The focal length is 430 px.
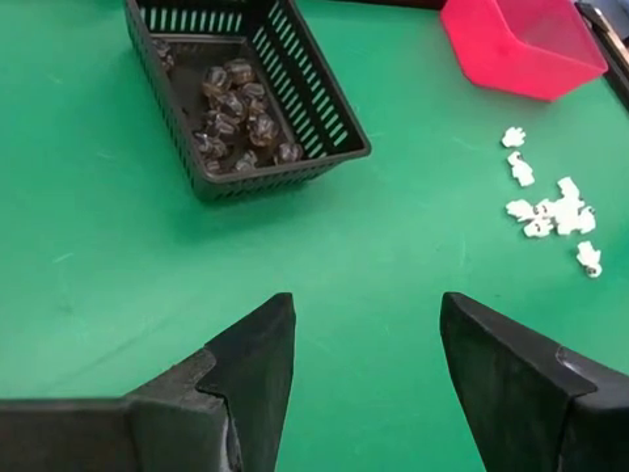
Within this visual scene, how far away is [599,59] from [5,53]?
552mm

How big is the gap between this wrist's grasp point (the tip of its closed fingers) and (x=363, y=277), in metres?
0.177

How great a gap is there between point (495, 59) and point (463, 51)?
40 millimetres

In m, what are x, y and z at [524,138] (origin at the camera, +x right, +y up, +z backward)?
(0.227, 0.105, -0.450)

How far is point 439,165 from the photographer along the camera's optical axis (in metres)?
0.367

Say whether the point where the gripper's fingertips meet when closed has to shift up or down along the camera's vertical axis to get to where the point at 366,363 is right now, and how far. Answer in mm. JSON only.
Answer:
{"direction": "down", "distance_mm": 59}

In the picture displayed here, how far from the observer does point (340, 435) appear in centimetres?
23.4

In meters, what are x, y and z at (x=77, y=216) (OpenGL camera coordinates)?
(-0.122, 0.010, -0.223)

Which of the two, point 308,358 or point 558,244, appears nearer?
point 308,358

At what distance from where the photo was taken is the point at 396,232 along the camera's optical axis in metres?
0.314

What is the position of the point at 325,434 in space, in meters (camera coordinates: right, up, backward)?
(0.006, -0.108, -0.231)

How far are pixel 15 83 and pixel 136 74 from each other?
66 millimetres

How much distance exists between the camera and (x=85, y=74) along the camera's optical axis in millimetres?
258

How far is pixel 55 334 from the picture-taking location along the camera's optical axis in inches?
7.78

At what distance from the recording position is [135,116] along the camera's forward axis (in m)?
0.260

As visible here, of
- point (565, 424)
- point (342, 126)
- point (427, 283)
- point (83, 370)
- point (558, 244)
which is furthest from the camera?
point (558, 244)

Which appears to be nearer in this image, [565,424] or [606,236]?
[565,424]

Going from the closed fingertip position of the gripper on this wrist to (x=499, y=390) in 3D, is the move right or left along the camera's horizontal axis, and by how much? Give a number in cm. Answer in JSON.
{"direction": "right", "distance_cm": 1.9}

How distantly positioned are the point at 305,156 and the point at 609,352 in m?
0.321

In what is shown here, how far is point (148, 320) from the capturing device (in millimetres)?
217

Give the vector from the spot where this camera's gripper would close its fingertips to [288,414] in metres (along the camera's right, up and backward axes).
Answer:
(-0.027, -0.076, -0.118)

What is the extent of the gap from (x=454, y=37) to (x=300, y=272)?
1.125 ft

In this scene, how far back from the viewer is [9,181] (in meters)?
0.216

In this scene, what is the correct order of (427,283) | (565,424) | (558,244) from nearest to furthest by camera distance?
(565,424), (427,283), (558,244)

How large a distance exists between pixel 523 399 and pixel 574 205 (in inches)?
17.35

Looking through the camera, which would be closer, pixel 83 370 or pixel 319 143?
pixel 83 370

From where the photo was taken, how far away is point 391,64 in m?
0.397
